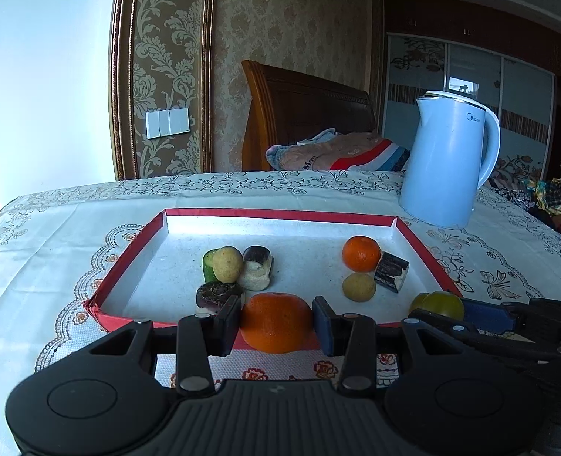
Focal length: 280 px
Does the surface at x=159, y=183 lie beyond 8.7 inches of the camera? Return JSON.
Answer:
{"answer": true}
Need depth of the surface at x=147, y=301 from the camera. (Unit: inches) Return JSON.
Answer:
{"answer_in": 9.3}
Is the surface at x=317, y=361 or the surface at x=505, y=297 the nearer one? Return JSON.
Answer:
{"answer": "surface at x=317, y=361"}
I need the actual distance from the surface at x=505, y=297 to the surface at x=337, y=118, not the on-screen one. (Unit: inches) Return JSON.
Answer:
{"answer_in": 70.3}
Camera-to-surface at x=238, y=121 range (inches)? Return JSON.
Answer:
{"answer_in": 47.3}
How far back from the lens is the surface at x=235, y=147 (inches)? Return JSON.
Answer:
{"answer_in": 48.3}
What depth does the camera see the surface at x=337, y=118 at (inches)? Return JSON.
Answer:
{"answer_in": 71.6}
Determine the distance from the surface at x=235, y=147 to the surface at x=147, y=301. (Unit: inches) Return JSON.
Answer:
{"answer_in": 42.9}
